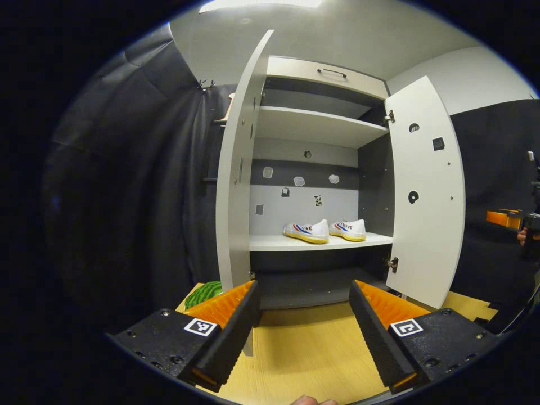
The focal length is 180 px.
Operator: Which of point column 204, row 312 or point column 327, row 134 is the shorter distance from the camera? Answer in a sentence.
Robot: Point column 204, row 312 is in front.
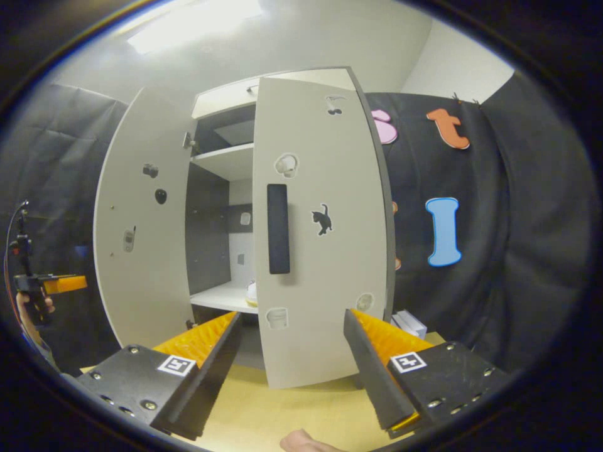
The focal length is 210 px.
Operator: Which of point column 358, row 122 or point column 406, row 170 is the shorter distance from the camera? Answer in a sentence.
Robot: Point column 358, row 122 is in front.
